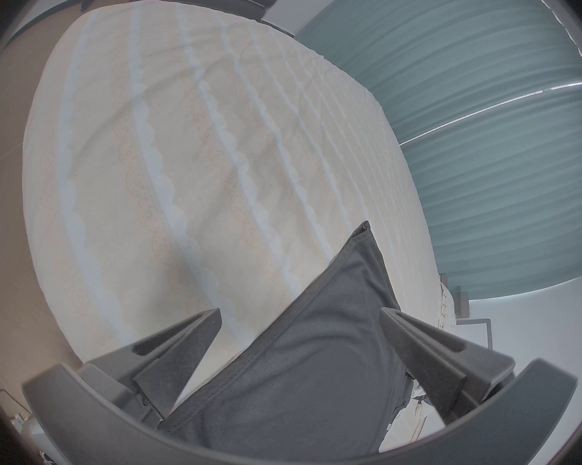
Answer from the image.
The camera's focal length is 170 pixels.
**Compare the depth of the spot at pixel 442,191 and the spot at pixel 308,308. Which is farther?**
My answer is the spot at pixel 442,191.

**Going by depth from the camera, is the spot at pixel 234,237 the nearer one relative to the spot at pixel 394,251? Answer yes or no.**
Yes

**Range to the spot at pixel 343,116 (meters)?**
Looks like 0.394 m.

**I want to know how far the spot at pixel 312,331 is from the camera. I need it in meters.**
About 0.189 m.

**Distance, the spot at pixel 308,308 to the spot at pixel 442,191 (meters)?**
About 1.580 m.

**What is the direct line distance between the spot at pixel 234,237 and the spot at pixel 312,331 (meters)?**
Looks like 0.142 m.

